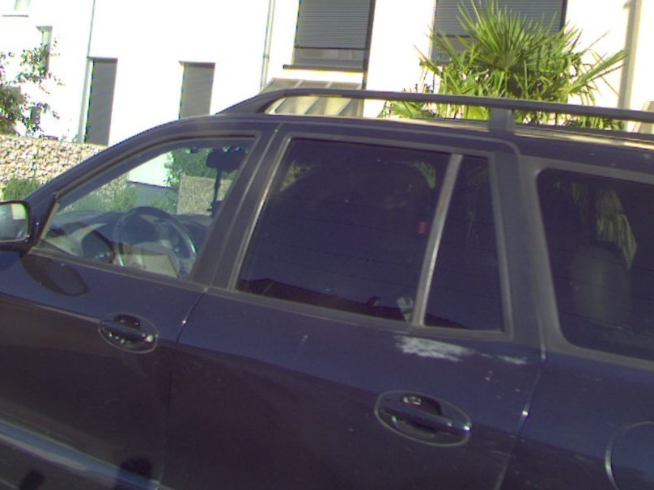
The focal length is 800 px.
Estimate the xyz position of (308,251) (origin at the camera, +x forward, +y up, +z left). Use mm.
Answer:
(2135, -15, 47)

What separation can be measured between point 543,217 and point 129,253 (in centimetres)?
164

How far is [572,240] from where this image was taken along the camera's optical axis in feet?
5.90

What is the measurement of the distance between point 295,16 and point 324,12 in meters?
0.58

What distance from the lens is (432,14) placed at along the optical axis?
11380mm

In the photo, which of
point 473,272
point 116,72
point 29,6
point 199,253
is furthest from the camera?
point 29,6

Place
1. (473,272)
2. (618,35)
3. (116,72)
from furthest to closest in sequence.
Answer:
(116,72) > (618,35) > (473,272)

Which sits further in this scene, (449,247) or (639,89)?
(639,89)

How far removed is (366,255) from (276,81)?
12.3 metres

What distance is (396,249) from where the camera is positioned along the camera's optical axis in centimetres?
203

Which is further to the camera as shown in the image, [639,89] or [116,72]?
[116,72]

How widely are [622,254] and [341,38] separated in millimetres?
12105

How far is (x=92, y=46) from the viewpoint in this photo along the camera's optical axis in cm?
1672

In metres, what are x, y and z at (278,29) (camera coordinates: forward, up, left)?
(13.97, 3.68, 0.86)

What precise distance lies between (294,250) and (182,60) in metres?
13.9

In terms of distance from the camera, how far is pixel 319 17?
1373 centimetres

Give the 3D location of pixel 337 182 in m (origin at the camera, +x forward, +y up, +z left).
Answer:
(2.22, 0.17, -0.03)

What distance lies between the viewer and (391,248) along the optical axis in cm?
204

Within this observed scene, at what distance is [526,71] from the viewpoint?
21.8ft

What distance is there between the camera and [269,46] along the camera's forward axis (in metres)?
14.0

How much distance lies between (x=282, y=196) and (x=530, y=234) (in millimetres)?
801

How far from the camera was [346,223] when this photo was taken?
216 cm

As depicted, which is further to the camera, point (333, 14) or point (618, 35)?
point (333, 14)
